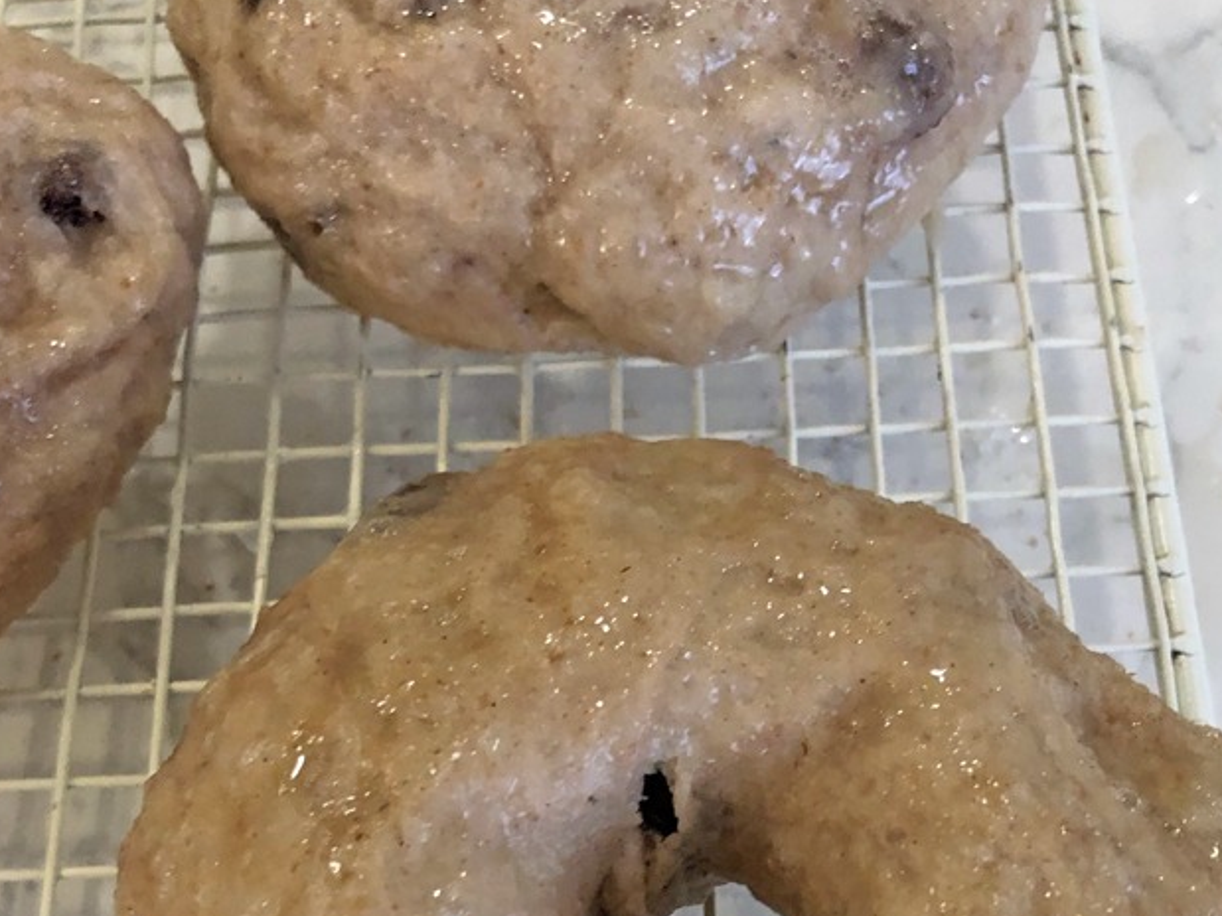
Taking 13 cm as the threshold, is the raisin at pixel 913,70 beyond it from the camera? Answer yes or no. yes
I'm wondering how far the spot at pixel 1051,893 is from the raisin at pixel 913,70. approx 9.3 cm
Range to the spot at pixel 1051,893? It's about 23.4 cm away.
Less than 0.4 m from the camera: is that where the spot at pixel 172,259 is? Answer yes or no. yes
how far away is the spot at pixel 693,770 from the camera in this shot It's 24.6 cm away.
